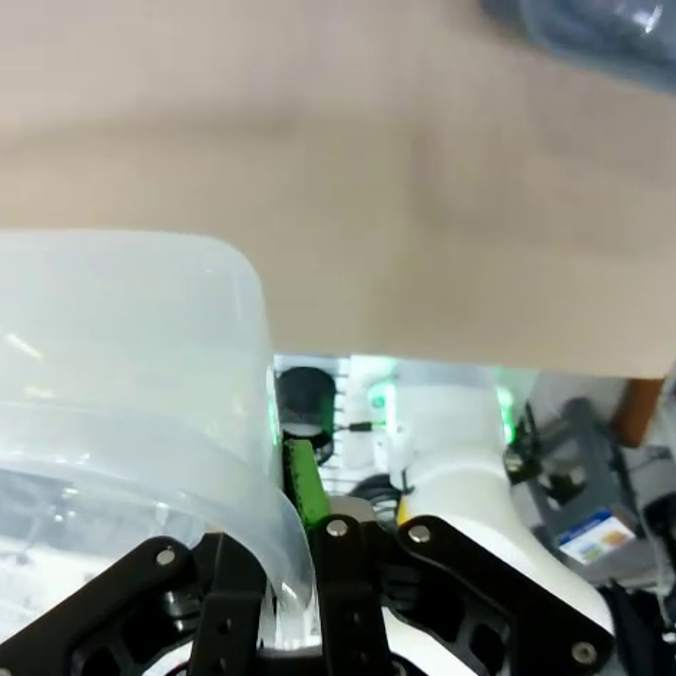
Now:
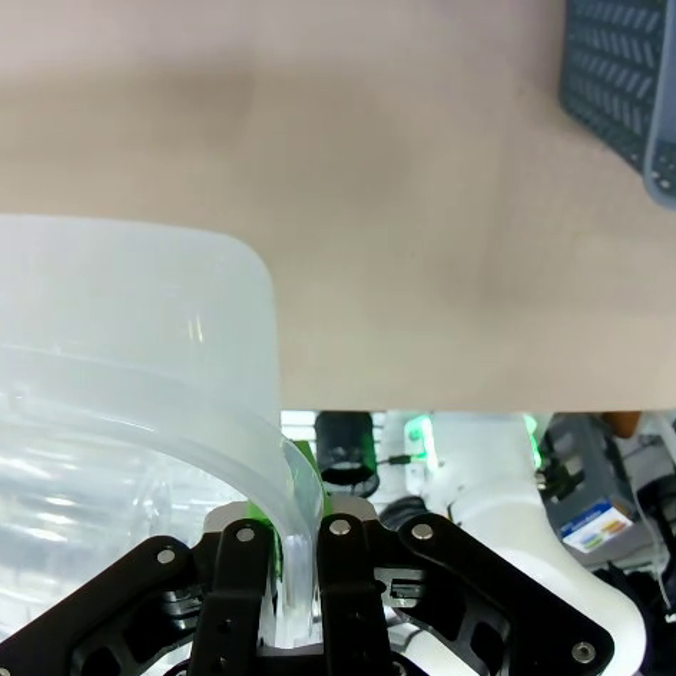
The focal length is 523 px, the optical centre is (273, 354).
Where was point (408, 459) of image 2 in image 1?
[369, 426]
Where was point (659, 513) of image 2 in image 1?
[666, 531]
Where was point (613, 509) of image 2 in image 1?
[613, 518]
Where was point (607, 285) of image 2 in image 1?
[563, 217]
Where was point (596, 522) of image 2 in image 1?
[595, 530]
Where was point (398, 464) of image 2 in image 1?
[358, 431]
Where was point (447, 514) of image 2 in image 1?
[402, 481]
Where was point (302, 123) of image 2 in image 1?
[216, 38]
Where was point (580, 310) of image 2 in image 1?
[534, 244]
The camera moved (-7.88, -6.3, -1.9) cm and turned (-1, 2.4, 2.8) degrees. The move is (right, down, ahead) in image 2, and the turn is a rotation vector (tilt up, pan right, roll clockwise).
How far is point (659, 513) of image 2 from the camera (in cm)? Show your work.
Same point in image 1: (666, 531)
Lens distortion: too large to triangulate
Depth by eye: about 196.4 cm
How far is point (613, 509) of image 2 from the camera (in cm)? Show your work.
Same point in image 1: (613, 518)
Lens distortion: too large to triangulate
Depth by eye: about 131.5 cm
